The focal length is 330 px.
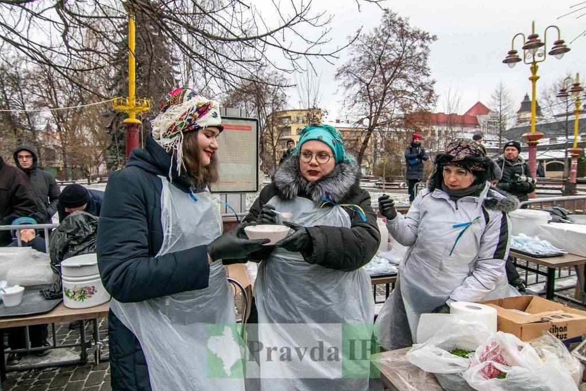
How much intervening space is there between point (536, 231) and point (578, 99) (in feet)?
49.6

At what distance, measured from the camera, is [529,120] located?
27.6 metres

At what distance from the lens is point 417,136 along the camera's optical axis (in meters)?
8.70

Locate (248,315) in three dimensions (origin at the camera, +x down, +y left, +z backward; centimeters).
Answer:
(76, 28, -207)

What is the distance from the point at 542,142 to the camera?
132 feet

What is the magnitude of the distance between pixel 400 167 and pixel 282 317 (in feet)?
82.9

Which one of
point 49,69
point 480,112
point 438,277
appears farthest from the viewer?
point 480,112

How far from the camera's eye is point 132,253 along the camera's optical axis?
4.17 ft

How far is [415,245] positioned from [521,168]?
190 inches

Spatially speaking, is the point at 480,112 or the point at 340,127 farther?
the point at 480,112

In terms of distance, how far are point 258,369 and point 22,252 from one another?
2130 millimetres

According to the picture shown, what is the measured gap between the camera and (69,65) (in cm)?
424

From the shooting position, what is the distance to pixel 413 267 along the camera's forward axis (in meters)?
2.39

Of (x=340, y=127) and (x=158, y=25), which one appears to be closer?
(x=158, y=25)

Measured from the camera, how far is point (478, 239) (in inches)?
85.5

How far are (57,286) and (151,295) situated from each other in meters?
1.51

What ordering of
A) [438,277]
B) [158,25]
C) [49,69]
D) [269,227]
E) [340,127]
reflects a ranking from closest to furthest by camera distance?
[269,227], [438,277], [158,25], [49,69], [340,127]

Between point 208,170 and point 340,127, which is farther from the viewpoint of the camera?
point 340,127

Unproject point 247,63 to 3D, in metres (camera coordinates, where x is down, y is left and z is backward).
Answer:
(-1.65, 0.57, -4.08)

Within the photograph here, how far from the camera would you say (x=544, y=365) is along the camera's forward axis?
1.20 meters

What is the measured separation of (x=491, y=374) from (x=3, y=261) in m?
3.17

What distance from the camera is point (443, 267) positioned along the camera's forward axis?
2201mm

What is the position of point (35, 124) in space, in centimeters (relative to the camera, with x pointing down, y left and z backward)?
(-343, 1247, -1582)
